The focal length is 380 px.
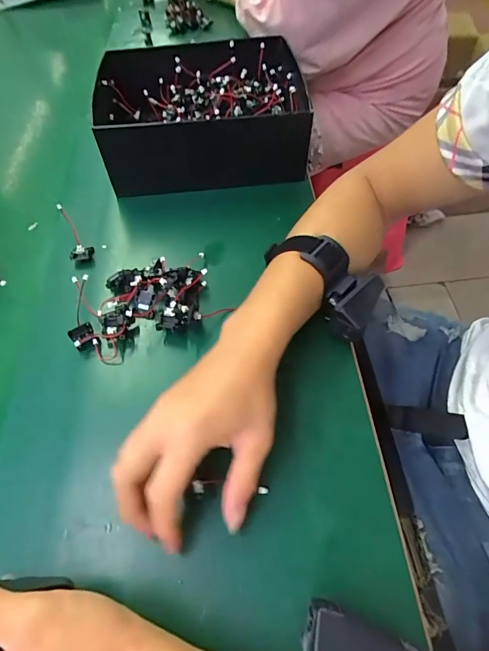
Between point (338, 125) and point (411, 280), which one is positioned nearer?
point (338, 125)

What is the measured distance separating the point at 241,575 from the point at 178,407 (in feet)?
0.391

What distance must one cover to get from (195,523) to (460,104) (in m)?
0.358

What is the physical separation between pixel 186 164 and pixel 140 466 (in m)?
0.332

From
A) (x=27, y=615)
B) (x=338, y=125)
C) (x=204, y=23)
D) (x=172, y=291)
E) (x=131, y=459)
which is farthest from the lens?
(x=338, y=125)

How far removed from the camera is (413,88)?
800mm

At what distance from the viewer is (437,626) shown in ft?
1.030

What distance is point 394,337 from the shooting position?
1.485 feet

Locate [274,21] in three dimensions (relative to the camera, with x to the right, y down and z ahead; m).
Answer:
(0.047, -0.476, 0.602)

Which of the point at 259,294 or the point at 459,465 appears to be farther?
the point at 459,465

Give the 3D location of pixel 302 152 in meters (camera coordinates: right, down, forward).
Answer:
(0.067, -0.200, 0.444)

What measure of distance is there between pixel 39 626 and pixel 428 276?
1.296 m

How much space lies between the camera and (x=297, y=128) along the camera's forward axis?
41.5 cm

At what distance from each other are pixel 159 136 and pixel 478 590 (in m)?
0.525

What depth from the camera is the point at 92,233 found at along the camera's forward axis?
52.5 cm

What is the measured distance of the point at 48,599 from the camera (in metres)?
0.192

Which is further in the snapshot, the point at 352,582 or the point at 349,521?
the point at 349,521

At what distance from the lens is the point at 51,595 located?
0.195 metres

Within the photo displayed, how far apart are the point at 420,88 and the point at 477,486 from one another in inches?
31.74

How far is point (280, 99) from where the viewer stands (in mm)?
462

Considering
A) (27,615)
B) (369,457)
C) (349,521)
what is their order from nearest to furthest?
1. (27,615)
2. (349,521)
3. (369,457)

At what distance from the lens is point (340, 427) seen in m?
0.329

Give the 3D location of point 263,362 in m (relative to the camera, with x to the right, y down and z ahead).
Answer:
(0.014, 0.027, 0.276)
